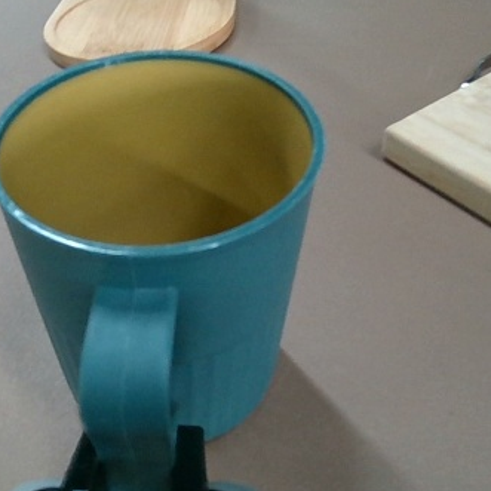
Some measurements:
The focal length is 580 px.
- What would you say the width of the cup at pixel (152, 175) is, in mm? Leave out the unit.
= 70
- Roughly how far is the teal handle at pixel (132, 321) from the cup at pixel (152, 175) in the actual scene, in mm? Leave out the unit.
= 85
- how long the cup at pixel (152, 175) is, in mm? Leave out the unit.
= 117
